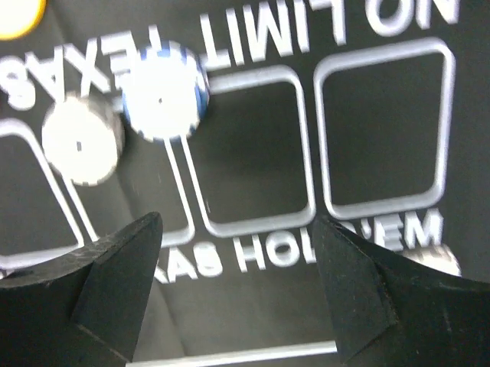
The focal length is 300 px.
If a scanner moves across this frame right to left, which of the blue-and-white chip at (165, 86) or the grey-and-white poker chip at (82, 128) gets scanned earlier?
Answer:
The blue-and-white chip.
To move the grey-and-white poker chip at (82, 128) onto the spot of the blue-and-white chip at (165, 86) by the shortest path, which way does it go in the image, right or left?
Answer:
Right.
